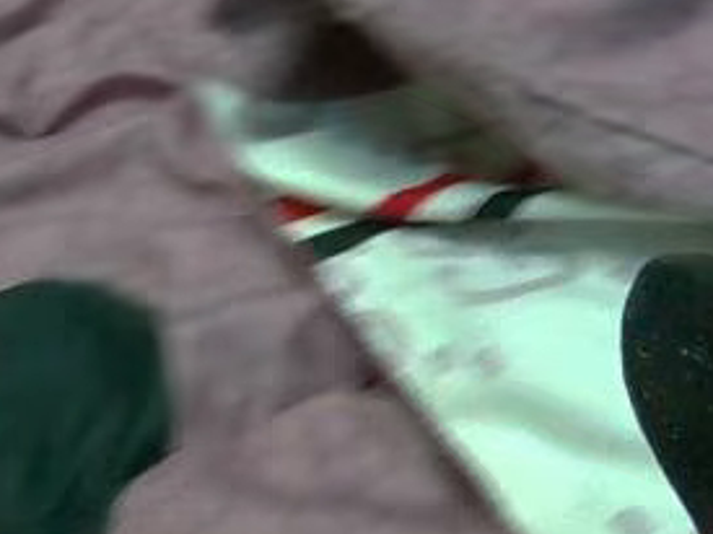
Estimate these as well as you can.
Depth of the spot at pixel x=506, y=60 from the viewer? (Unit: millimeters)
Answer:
204
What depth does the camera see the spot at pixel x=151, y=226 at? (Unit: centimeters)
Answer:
26.3
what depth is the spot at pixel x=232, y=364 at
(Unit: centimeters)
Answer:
21.9
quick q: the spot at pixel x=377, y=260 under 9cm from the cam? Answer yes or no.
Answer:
No
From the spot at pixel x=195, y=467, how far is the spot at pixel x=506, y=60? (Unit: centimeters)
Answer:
9.8
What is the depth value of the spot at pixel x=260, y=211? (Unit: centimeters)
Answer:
25.6
